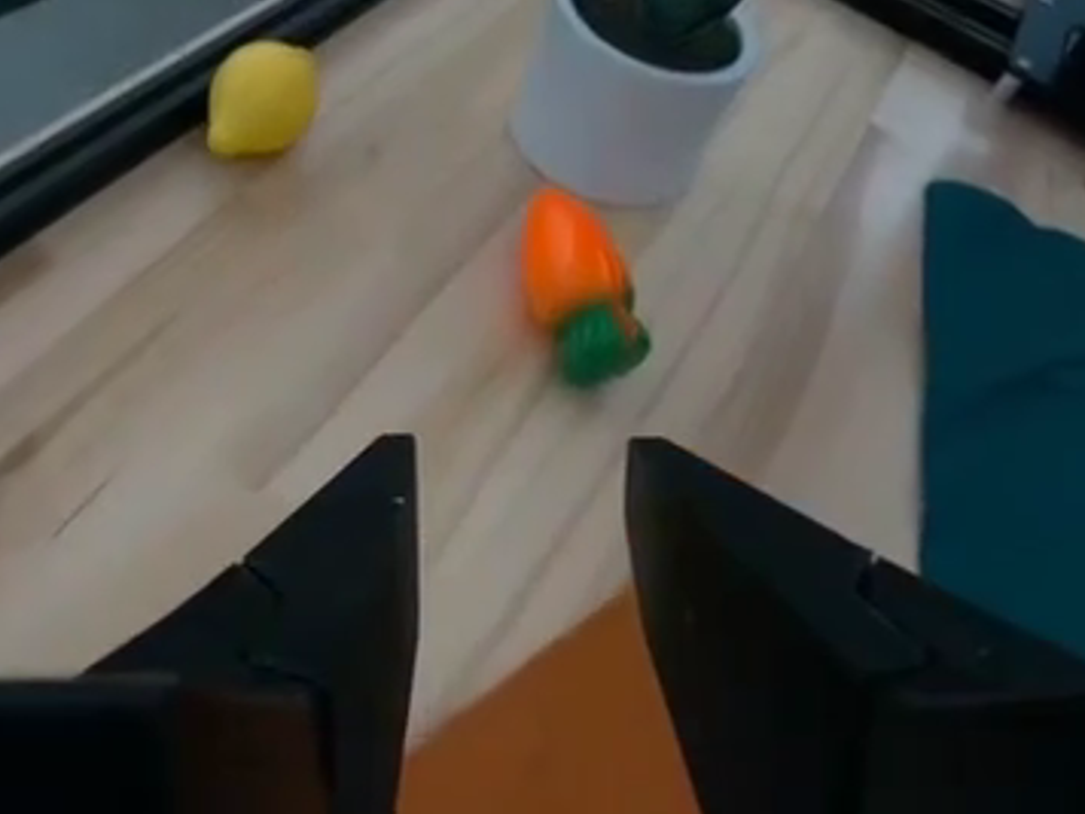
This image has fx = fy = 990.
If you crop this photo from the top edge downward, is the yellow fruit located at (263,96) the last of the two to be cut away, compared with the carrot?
no
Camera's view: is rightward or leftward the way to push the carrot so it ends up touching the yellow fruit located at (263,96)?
leftward
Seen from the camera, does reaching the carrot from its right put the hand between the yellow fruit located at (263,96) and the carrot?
no
